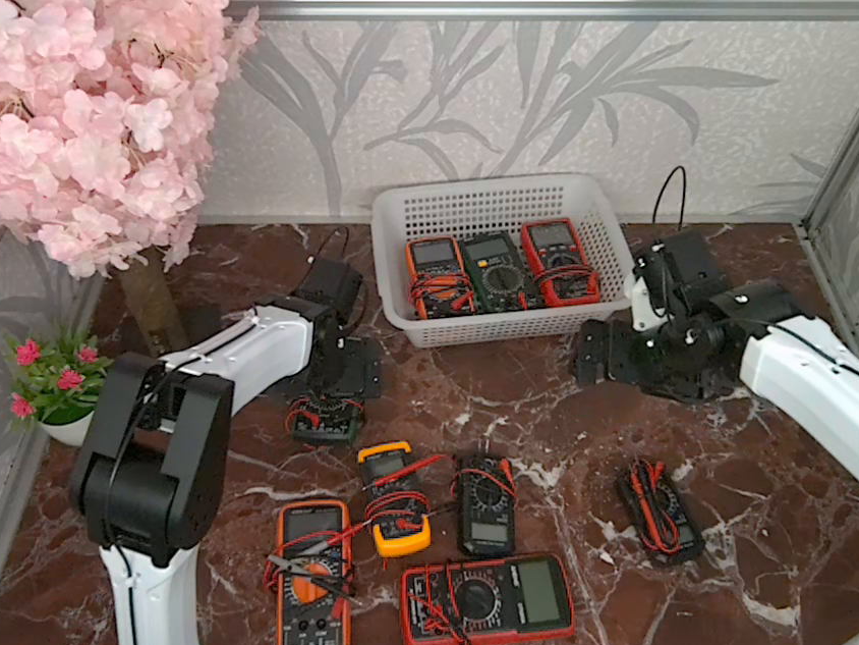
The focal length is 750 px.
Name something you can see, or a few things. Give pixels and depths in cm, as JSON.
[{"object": "small yellow multimeter", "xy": [404, 528], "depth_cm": 86.0}, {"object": "large red multimeter", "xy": [446, 606], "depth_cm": 81.1}, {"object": "pink cherry blossom tree", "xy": [54, 43], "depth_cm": 53.8}]
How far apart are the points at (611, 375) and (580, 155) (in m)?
0.523
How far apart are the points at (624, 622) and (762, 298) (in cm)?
43.3
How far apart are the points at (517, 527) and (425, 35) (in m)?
0.653
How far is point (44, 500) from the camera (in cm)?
93.1
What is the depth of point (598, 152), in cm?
118.0
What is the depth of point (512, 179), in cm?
120.6
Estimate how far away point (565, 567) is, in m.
0.862
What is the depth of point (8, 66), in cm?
53.0
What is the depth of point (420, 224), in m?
1.160
